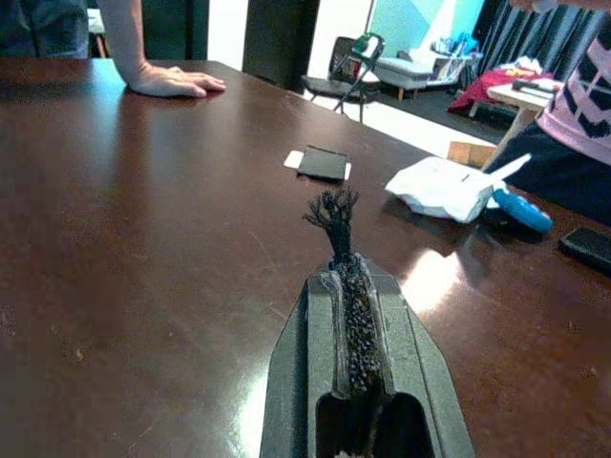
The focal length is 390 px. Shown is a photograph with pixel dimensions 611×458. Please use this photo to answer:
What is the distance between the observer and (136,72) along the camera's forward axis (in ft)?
1.941

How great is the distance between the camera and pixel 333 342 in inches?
2.89

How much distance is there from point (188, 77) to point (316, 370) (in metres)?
0.671

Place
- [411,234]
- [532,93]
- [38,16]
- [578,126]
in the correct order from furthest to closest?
[532,93] → [38,16] → [578,126] → [411,234]

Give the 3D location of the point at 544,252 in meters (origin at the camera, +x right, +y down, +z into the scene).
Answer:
(0.245, 0.029, 0.392)

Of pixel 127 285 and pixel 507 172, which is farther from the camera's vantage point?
pixel 507 172

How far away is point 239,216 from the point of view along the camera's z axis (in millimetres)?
344

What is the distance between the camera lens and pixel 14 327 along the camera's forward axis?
20.8 cm

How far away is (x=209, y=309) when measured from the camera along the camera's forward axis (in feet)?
0.793

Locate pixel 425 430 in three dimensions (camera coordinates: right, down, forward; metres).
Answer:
(0.019, 0.034, 0.062)

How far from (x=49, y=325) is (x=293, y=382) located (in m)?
0.202

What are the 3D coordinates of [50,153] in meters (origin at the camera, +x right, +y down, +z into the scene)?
(-0.256, -0.071, 0.379)

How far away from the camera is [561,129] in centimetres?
56.1

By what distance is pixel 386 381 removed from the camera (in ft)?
0.223

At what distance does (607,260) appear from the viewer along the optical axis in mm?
376

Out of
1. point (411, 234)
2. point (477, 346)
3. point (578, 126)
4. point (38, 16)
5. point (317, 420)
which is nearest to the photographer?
point (317, 420)

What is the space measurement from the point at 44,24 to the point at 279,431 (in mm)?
933

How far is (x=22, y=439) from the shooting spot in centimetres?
16.6

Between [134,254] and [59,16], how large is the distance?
73.1 cm

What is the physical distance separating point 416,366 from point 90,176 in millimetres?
369

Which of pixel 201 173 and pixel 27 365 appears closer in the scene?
pixel 27 365

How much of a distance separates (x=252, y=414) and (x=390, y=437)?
142 millimetres

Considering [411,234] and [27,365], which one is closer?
[27,365]
